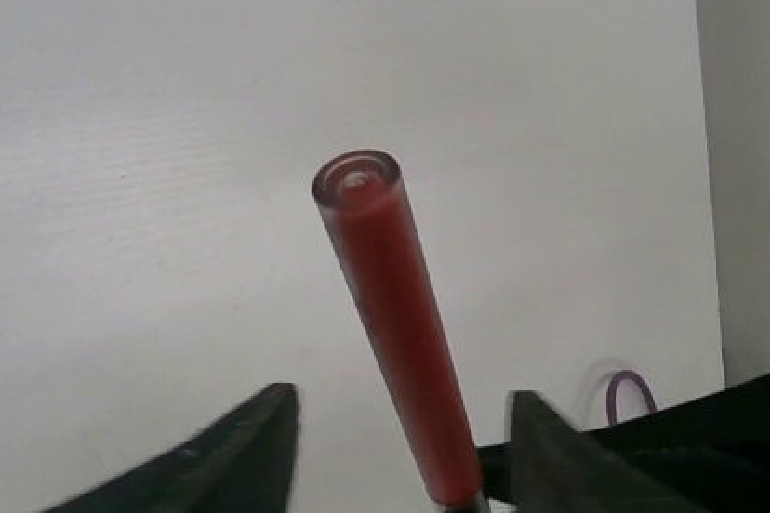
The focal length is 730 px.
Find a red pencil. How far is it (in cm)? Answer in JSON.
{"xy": [395, 326], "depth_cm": 12.0}
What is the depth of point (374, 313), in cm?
11.7
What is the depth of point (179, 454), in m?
0.104
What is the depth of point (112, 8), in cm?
30.0
